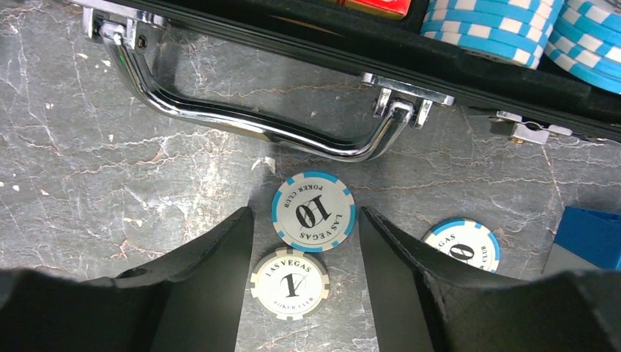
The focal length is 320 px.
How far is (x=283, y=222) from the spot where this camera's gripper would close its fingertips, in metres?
0.01

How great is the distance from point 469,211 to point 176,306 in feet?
0.45

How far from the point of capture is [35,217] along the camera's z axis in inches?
6.14

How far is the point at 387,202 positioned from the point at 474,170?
0.141ft

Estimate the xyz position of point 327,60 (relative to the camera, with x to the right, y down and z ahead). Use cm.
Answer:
(0.6, -4.0, 10.8)

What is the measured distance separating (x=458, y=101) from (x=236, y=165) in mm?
97

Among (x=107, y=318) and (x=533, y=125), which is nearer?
(x=107, y=318)

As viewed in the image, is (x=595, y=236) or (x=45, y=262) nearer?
(x=595, y=236)

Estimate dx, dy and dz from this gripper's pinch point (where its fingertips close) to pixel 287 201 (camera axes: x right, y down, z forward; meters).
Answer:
(-0.009, -0.006, 0.002)

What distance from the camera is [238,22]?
0.338 feet

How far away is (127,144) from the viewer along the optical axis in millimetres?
147

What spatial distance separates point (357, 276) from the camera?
0.16 meters

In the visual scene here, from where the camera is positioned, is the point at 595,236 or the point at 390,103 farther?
the point at 595,236

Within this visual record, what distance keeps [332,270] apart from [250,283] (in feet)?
0.14

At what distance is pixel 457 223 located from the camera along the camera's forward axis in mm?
150

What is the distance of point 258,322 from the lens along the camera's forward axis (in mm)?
167

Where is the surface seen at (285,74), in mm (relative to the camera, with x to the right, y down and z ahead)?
(-10, -45, 140)

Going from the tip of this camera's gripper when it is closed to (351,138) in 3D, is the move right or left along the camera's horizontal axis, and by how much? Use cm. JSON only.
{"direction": "right", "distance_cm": 2.0}

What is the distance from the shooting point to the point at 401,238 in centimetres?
10.1

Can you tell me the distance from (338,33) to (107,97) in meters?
0.11

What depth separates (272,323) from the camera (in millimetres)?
167

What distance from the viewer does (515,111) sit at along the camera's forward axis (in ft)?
0.35

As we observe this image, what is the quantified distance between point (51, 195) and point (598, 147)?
0.26 m

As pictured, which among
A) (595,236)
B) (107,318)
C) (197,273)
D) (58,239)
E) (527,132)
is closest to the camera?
(107,318)

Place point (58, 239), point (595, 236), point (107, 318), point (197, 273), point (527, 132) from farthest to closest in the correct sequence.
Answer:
point (58, 239) > point (595, 236) > point (527, 132) > point (197, 273) > point (107, 318)

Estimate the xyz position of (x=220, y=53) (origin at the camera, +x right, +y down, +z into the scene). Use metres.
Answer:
(-0.039, -0.054, 0.138)

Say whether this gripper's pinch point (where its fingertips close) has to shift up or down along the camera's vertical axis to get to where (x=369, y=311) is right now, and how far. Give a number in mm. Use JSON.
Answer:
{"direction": "down", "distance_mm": 53}
